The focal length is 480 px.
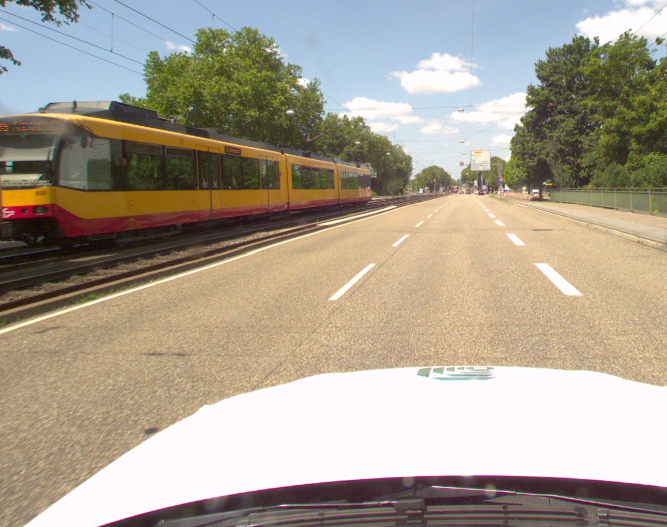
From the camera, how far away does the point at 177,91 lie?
42848mm

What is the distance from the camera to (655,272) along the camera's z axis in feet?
24.2

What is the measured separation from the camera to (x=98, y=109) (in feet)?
49.9

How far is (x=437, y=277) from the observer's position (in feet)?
26.5

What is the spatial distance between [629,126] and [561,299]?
32.8 metres

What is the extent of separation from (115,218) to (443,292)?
10.1m

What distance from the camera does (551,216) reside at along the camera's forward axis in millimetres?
22336

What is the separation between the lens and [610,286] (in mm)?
6577

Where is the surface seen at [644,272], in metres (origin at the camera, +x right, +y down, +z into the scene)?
(5.42, 0.25, 7.48)

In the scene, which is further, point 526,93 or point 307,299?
point 526,93

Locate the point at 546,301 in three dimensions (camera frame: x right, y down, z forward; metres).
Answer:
(2.80, 0.54, 5.96)

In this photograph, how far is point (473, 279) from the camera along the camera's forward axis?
7743mm

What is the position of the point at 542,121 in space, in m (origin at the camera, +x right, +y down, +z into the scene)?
(20.21, -13.34, 41.83)

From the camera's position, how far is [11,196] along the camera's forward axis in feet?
36.3

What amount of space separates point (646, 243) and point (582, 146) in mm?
31769

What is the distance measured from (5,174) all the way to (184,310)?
253 inches

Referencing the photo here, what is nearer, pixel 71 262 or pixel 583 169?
pixel 71 262

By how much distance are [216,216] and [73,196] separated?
5.55 metres

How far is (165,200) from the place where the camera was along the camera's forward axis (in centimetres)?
1562

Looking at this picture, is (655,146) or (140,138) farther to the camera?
(655,146)

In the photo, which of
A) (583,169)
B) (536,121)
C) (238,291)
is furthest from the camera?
(536,121)

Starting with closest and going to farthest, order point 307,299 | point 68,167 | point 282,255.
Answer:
point 307,299
point 282,255
point 68,167

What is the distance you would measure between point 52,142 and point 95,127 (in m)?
1.20
